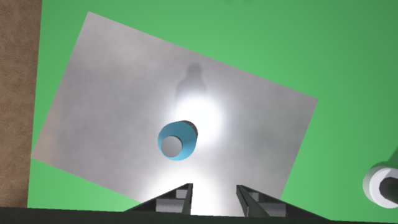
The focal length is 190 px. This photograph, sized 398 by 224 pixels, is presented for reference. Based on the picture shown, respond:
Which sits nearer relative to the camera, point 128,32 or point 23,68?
point 128,32

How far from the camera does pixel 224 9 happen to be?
0.459m

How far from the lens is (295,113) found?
0.451 metres

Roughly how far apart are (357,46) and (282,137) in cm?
27.8

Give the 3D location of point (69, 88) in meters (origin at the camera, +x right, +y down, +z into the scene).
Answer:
(-0.316, -0.058, 0.464)

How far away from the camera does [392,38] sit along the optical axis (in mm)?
450

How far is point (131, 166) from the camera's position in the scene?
45.8 centimetres

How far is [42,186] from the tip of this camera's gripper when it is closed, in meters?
0.537

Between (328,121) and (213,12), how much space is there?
376mm

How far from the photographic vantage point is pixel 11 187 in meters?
0.561

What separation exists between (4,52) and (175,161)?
0.556 metres

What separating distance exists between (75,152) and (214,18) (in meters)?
0.465

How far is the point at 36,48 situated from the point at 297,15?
2.552 feet

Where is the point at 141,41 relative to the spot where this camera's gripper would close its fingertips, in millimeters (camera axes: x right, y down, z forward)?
(-148, -219, 344)

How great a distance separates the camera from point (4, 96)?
20.81 inches

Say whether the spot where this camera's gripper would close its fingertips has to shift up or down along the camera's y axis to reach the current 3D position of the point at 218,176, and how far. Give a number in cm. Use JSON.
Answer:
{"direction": "down", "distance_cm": 10.5}

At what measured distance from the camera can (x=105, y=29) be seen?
0.465 m

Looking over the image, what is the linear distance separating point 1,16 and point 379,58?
962 mm

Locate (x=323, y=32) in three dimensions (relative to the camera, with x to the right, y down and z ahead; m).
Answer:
(0.296, -0.190, 0.453)

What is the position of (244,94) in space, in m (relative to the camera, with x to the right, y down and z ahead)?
(0.109, -0.042, 0.455)

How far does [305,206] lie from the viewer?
1.470 ft

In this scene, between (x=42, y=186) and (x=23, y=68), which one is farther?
(x=23, y=68)

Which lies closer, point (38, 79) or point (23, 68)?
point (38, 79)

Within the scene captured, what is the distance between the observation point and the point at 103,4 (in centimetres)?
46.6
